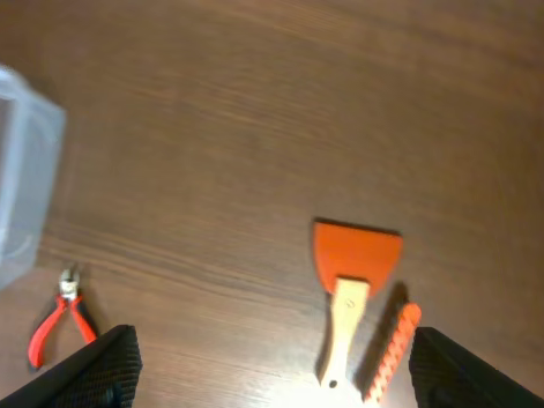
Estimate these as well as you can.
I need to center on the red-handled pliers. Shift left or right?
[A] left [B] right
[A]
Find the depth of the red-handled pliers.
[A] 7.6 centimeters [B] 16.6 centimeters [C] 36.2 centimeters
[C]
